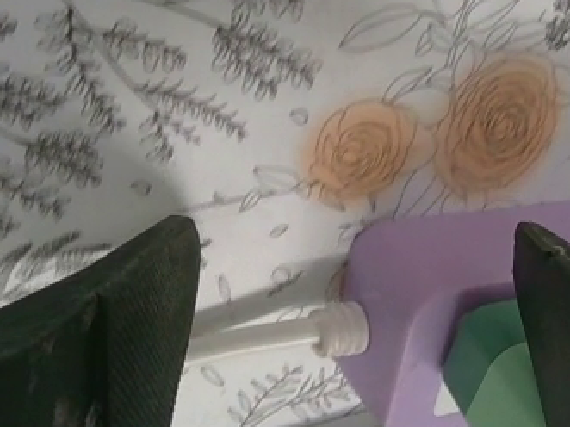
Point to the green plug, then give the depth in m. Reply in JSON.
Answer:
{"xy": [493, 372], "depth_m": 0.149}

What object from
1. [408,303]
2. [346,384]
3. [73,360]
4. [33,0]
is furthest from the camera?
[346,384]

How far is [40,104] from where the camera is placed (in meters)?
0.131

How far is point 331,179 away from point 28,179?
6.7cm

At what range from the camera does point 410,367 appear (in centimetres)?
16.3

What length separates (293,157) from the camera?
15.8 centimetres

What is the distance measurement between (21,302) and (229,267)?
7.1cm

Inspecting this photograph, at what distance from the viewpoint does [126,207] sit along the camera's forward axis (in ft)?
0.487

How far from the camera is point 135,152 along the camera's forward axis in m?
0.143

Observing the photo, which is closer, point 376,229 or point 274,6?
point 274,6

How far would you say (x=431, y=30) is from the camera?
15.4cm

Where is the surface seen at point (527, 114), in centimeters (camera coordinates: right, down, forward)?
(6.7, -2.7, 17.9)

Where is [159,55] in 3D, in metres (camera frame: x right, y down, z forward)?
(-0.025, -0.031, 0.134)

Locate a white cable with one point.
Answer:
(260, 336)

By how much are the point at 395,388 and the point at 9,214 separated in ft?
0.313

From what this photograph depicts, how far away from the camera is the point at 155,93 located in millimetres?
138

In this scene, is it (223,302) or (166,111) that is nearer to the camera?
(166,111)

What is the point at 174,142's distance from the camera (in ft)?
0.475
